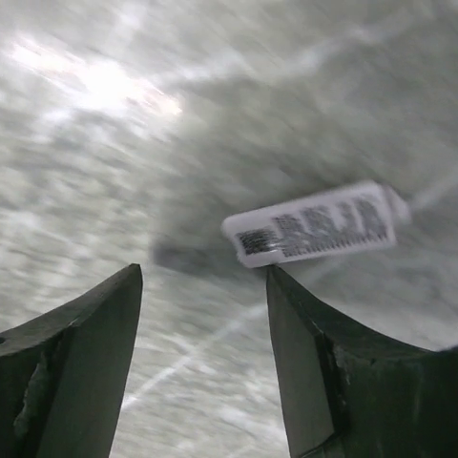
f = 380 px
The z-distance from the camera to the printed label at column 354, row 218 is 13.1 cm.
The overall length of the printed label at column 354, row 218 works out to 6.4 cm.
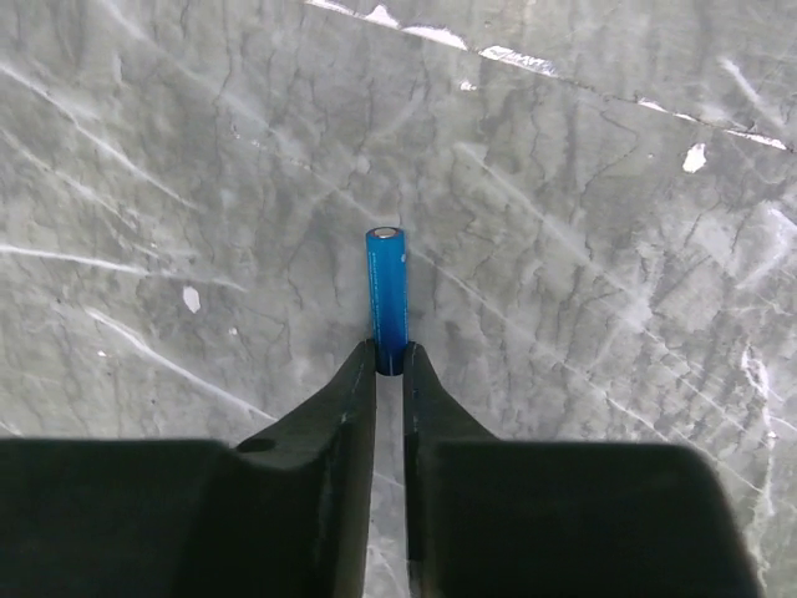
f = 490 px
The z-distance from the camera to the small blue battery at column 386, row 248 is 12.8 cm.
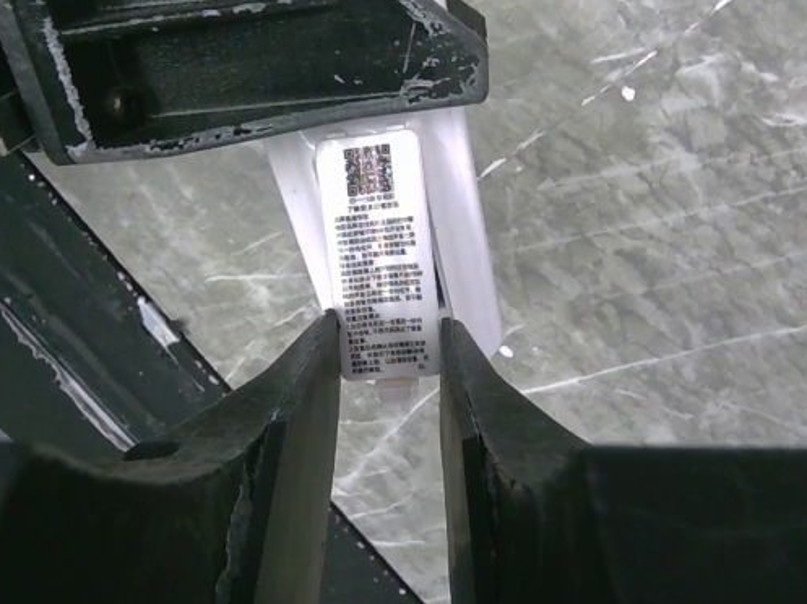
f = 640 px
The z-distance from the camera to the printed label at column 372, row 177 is 14.4 cm.
